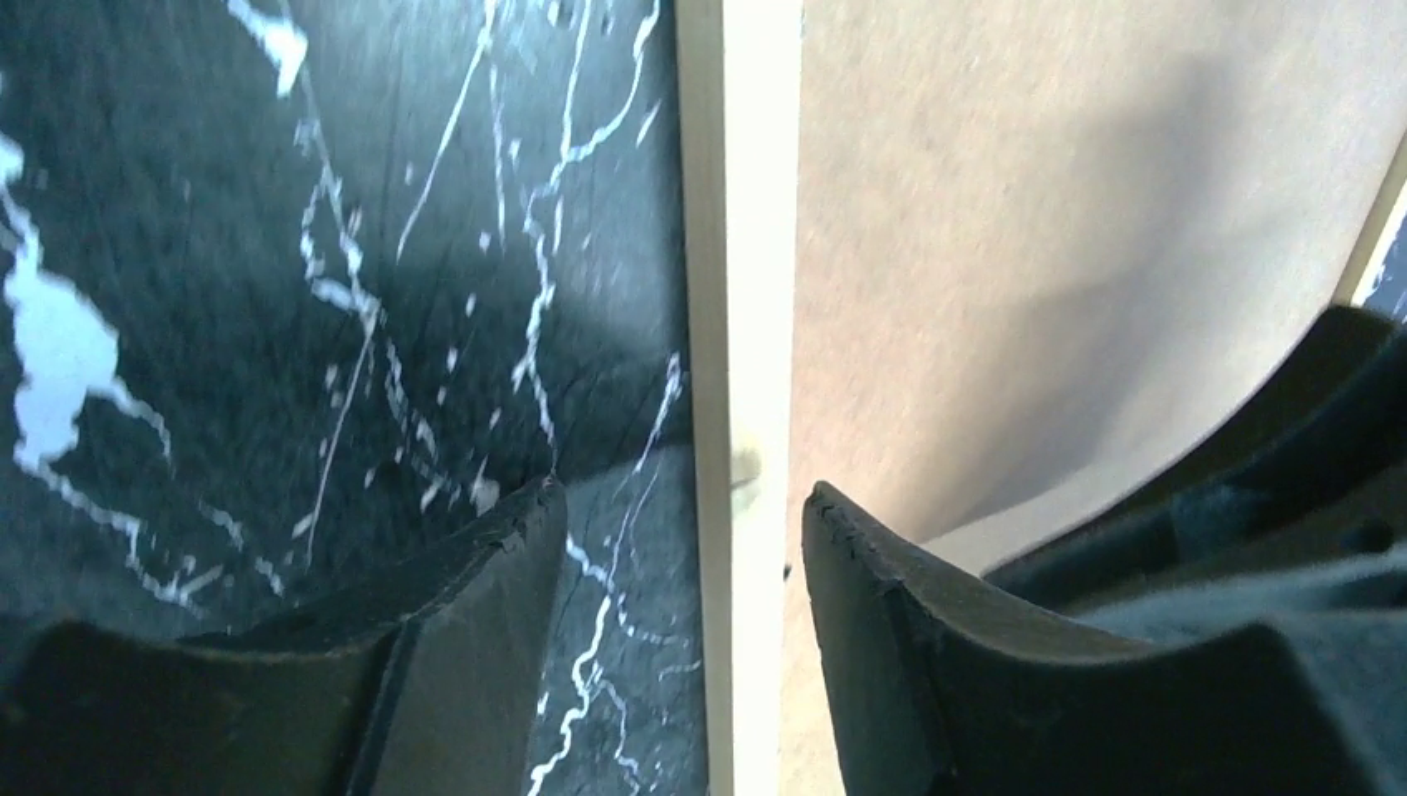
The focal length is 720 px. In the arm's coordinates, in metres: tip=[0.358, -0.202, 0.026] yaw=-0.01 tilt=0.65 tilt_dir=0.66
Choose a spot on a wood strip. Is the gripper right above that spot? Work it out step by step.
Wood strip: pixel (740, 33)
Where the gripper would land: (647, 459)
Gap right in the image: about 0.014 m
Gap up in the image: about 0.085 m
Image right, in the arm's axes = (cos(yaw), sin(yaw)) = (cos(-0.01), sin(-0.01)) = (1.000, -0.010)
Image up, in the arm's axes = (-sin(yaw), cos(yaw)) = (0.010, 1.000)
Move = gap right * image right + gap up * image up = 0.014 * (1.000, -0.010) + 0.085 * (0.010, 1.000) = (0.015, 0.085) m
New position = tip + move = (0.358, -0.202) + (0.015, 0.085) = (0.373, -0.117) m
Distance to move = sqrt(0.015^2 + 0.085^2) = 0.086 m
Lined up (within 0.02 m)? 0.086 >= 0.02, so no
